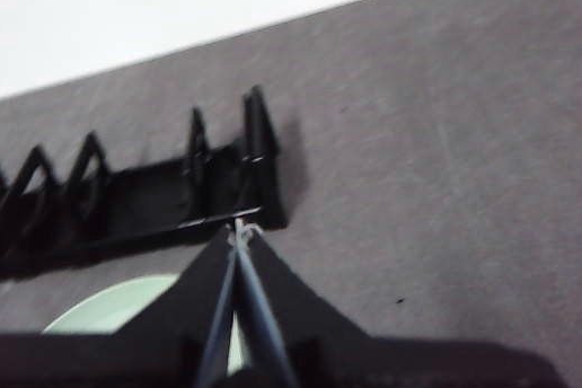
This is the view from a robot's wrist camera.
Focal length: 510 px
[request] Is the green plate located at <126, 303> inside 51 cm of the manipulator's finger tips? Reply YES or NO.
[reply] YES
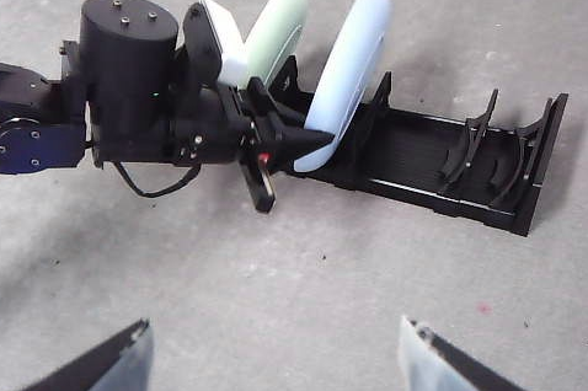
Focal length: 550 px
[request] Is the blue plate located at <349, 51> inside 93 cm of the manipulator's finger tips? Reply YES or NO.
[reply] YES
